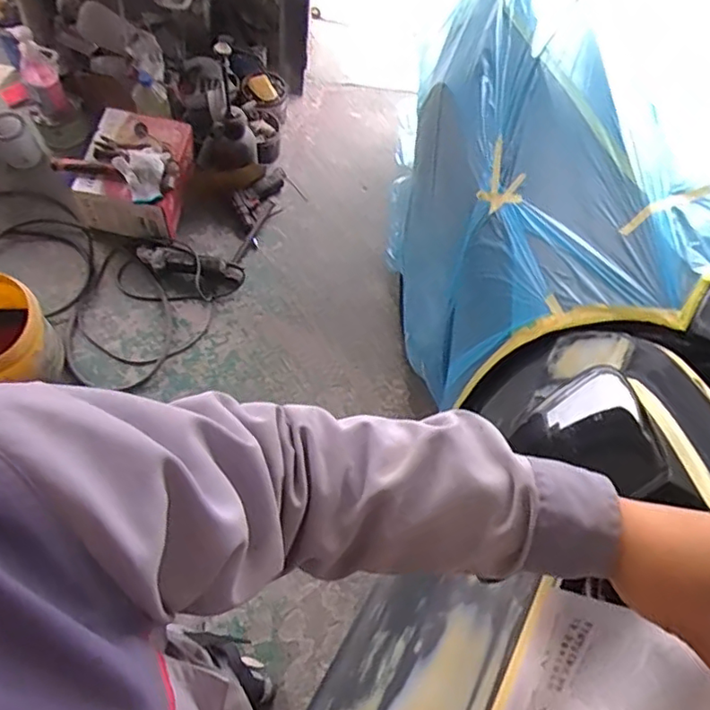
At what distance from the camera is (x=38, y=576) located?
20.7 cm

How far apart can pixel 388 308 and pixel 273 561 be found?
1.429 meters

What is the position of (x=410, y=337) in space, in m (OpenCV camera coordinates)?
(0.154, -0.049, 1.598)

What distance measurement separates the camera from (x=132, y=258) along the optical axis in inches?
66.38

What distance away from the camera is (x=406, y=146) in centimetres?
186.4

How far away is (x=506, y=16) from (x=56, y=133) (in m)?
1.418

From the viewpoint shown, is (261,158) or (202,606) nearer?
(202,606)

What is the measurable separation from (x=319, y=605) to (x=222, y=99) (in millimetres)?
1454

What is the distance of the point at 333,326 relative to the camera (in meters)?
1.727

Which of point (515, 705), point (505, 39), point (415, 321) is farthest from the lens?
point (415, 321)

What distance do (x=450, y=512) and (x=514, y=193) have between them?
0.733 metres

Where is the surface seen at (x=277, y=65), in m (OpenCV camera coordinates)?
(-0.283, -1.057, 2.088)

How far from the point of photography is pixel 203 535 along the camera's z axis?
26.9 cm

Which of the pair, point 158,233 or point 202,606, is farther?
point 158,233

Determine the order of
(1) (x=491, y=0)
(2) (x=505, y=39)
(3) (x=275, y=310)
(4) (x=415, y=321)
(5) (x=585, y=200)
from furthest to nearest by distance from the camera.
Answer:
(3) (x=275, y=310) → (4) (x=415, y=321) → (1) (x=491, y=0) → (2) (x=505, y=39) → (5) (x=585, y=200)

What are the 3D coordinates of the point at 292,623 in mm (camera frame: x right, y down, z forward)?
(-148, 638, 1358)

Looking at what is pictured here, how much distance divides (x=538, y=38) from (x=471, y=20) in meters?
0.298

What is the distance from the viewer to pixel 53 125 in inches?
70.60

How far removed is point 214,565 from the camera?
277 millimetres

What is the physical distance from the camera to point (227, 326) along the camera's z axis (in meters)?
1.682

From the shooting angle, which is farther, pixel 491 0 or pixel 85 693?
pixel 491 0

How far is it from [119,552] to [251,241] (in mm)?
1624

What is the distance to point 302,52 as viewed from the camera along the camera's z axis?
6.778 ft
